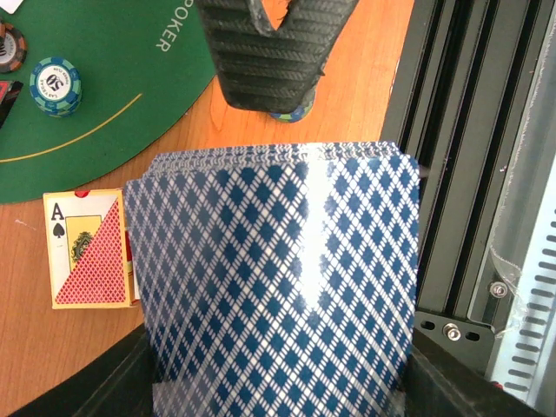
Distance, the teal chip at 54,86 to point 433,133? They're about 29.8 centimetres apart.
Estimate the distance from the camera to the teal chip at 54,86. Depth: 26.1 centimetres.
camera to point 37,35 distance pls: It's roughly 27.5 centimetres from the lens.
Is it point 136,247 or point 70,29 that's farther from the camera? Point 70,29 is the farther one.
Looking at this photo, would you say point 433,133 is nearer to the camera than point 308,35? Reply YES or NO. NO
